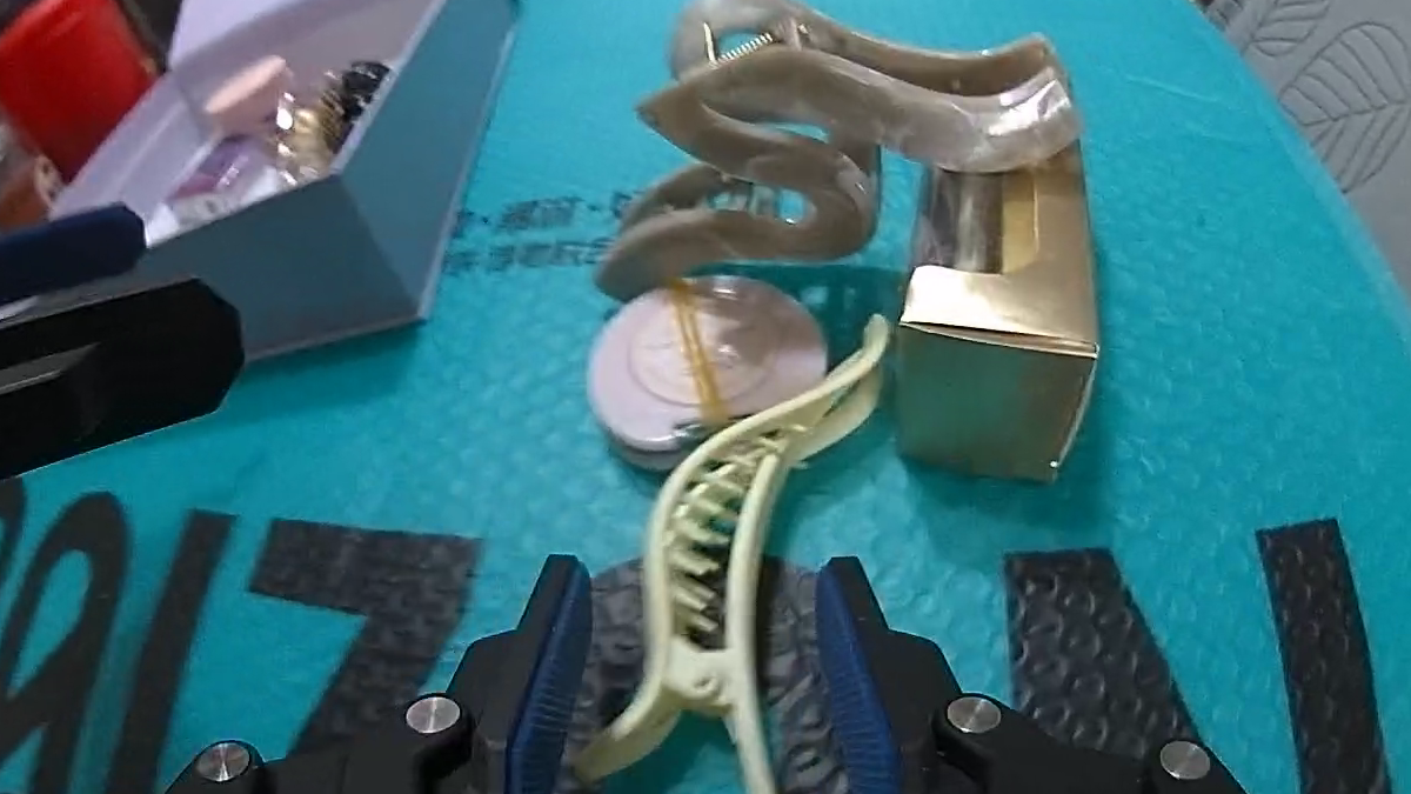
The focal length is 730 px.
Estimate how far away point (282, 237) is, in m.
0.180
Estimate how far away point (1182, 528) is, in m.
0.128
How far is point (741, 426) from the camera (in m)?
0.143
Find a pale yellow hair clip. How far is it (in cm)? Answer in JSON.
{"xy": [720, 522], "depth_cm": 13.9}
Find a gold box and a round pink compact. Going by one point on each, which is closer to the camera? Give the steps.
Gold box: at (1002, 334), depth ≈ 11.6 cm
Round pink compact: at (708, 358), depth ≈ 16.4 cm
Comparison: 11.6 < 16.4
Closer: gold box
